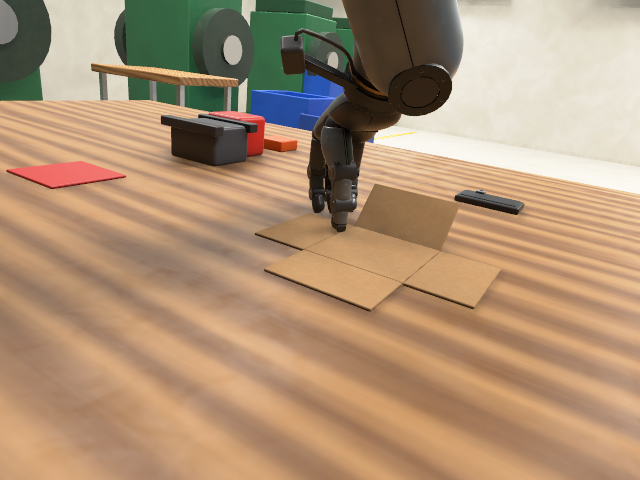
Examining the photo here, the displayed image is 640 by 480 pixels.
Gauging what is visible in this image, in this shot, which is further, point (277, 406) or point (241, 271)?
point (241, 271)

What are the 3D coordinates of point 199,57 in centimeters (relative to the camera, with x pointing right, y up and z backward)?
(-117.0, 177.2, -447.5)

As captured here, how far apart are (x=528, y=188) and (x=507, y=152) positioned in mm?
6856

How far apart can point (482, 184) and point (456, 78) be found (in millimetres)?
8146

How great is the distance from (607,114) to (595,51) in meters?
0.967

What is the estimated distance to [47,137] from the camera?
79.9 centimetres

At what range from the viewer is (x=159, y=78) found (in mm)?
3242

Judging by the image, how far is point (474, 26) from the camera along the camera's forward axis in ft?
25.604

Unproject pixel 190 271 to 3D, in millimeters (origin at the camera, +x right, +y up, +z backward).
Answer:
(-104, -25, -369)

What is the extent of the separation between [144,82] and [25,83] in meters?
1.699

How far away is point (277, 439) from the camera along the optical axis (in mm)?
215

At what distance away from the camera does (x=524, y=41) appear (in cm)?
746.9

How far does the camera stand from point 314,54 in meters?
6.016

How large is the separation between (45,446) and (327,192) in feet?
1.314

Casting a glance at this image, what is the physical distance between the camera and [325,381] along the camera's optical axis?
0.846 ft

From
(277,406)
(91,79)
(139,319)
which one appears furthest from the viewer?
(91,79)

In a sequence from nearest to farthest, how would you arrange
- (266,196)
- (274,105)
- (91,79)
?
1. (266,196)
2. (274,105)
3. (91,79)

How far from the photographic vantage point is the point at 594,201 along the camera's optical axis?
2.526 ft

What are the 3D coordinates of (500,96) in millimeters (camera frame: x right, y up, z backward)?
(3078, 2447, -7859)

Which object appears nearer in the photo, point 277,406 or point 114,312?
point 277,406

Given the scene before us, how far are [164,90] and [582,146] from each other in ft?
20.956

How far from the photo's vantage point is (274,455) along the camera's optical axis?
0.675ft

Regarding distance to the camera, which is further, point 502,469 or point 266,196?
point 266,196
